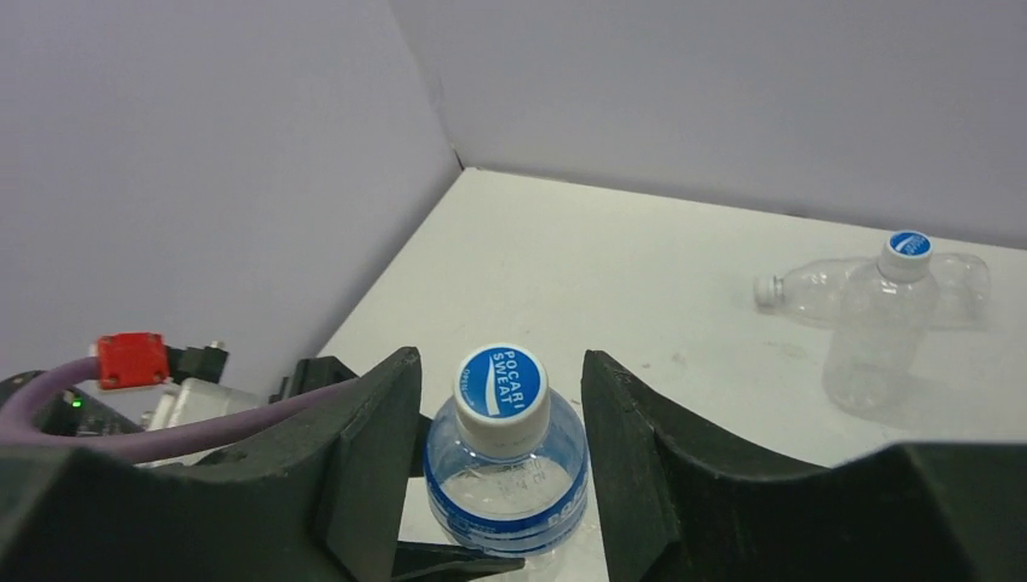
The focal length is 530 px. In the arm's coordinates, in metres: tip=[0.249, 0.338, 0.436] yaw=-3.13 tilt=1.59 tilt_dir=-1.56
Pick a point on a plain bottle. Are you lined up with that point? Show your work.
Plain bottle: at (878, 327)
Spot straight below the gripper: (517, 388)
Offset right in the picture ≈ 0.233 m
Offset up in the picture ≈ 0.172 m
Picture right, in the arm's axes = (cos(yaw), sin(yaw)) = (cos(-3.13), sin(-3.13)) = (-1.000, -0.012)
Picture up, in the arm's axes = (-sin(yaw), cos(yaw)) = (0.012, -1.000)
Move = offset right * picture right + offset up * picture up = 0.233 * (-1.000, -0.012) + 0.172 * (0.012, -1.000) = (-0.231, -0.175) m
Goal = tip + move = (0.249, 0.338) + (-0.231, -0.175) = (0.018, 0.163) m
Length of the move = sqrt((-0.231)^2 + (-0.175)^2) = 0.290 m
Lined up (within 0.02 m)? 0.290 >= 0.02, so no
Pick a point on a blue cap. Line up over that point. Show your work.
Blue cap: at (908, 245)
Spot straight below the gripper: (517, 388)
Offset right in the picture ≈ 0.244 m
Offset up in the picture ≈ 0.190 m
Picture right, in the arm's axes = (cos(yaw), sin(yaw)) = (cos(-3.13), sin(-3.13)) = (-1.000, -0.012)
Picture up, in the arm's axes = (-sin(yaw), cos(yaw)) = (0.012, -1.000)
Move = offset right * picture right + offset up * picture up = 0.244 * (-1.000, -0.012) + 0.190 * (0.012, -1.000) = (-0.242, -0.193) m
Goal = tip + move = (0.249, 0.338) + (-0.242, -0.193) = (0.007, 0.145) m
Length of the move = sqrt((-0.242)^2 + (-0.193)^2) = 0.310 m
Lined up already (within 0.02 m)? 0.310 >= 0.02, so no
